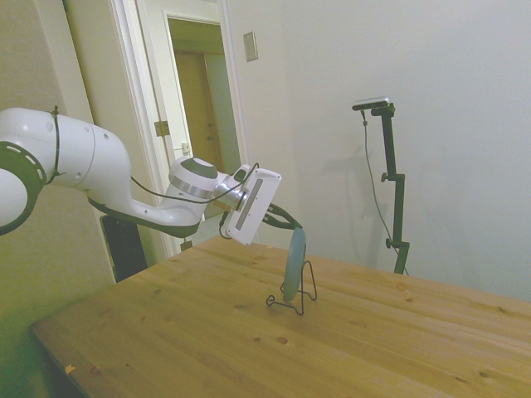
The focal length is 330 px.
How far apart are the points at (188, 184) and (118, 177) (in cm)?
16.9
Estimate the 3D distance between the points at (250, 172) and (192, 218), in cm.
18.0
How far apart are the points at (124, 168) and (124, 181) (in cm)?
2.4
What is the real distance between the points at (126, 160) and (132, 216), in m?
0.124
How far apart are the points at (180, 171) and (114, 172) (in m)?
0.178
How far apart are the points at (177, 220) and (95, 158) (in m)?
0.238
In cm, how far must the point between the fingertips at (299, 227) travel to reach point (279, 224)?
5.4
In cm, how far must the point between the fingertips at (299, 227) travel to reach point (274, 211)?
7.9
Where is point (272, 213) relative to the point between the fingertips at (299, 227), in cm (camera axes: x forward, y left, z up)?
-1.1, 7.0, 3.6
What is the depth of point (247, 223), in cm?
81.6
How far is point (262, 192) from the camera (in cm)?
80.4
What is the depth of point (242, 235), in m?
0.821
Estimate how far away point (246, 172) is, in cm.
78.7
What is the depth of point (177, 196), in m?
0.701
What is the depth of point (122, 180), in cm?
55.9
